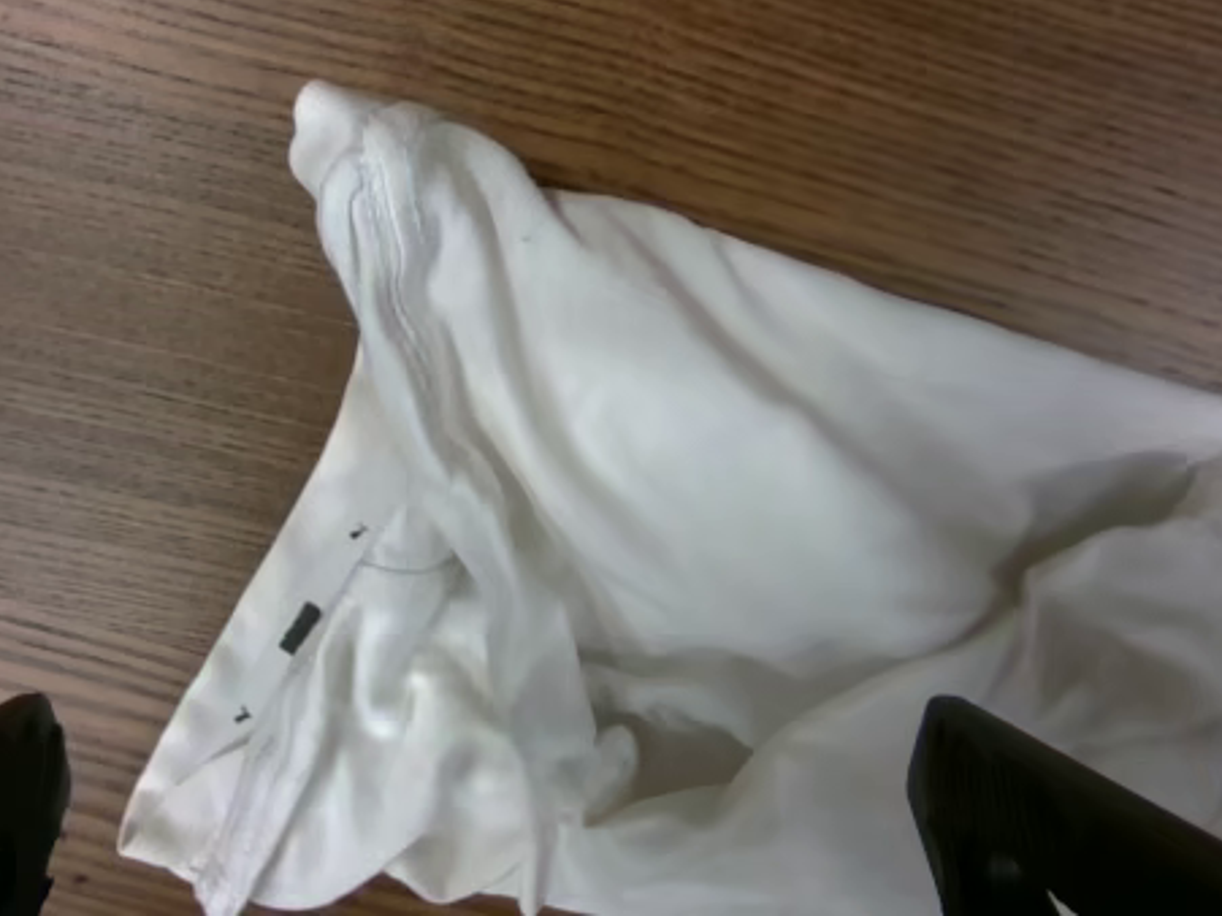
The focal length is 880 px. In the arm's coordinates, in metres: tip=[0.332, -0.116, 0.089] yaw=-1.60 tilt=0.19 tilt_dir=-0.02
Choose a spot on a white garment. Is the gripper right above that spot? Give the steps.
White garment: at (724, 505)
Spot straight below the gripper: (491, 498)
Offset right in the picture ≈ 0.047 m
Offset up in the picture ≈ -0.003 m
Picture right, in the arm's axes = (cos(yaw), sin(yaw)) = (cos(-1.60), sin(-1.60)) = (-0.029, -1.000)
Picture up, in the arm's axes = (-sin(yaw), cos(yaw)) = (1.000, -0.029)
Move = offset right * picture right + offset up * picture up = 0.047 * (-0.029, -1.000) + (-0.003) * (1.000, -0.029) = (-0.004, -0.047) m
New position = tip + move = (0.332, -0.116) + (-0.004, -0.047) = (0.328, -0.163) m
Distance to move = sqrt((-0.004)^2 + (-0.047)^2) = 0.047 m
Lined up (within 0.02 m)? 0.047 >= 0.02, so no
